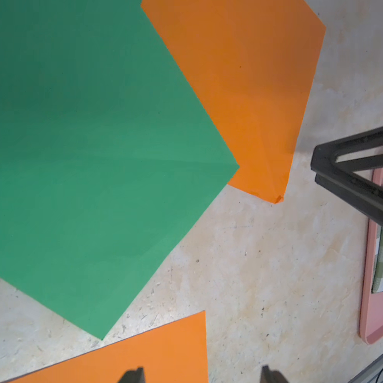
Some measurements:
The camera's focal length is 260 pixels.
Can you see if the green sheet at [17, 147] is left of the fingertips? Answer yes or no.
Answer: Yes.
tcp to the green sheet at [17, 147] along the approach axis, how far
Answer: That'd be 10.0 cm.
